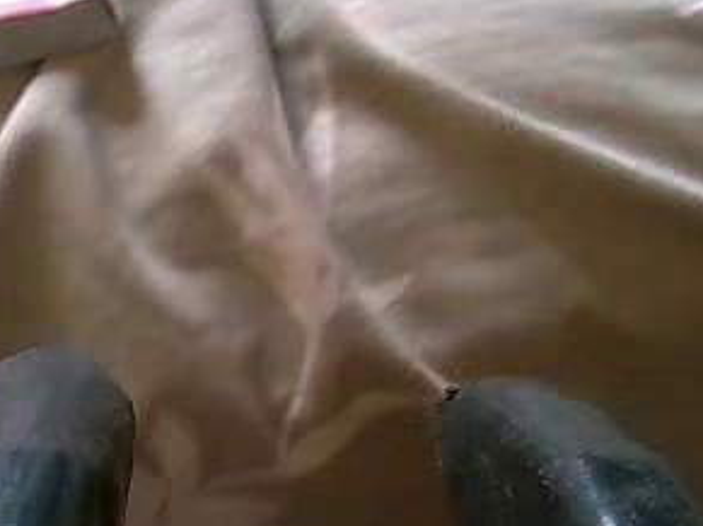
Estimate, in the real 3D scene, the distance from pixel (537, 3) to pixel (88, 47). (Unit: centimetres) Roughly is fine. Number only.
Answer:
10
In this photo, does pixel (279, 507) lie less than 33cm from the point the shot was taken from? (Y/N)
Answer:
Y
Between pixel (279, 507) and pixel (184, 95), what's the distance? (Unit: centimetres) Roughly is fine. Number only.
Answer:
8
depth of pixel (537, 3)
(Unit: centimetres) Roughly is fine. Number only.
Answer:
22
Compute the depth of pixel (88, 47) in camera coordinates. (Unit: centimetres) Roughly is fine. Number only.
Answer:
19
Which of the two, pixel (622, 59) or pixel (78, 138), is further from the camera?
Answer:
pixel (622, 59)
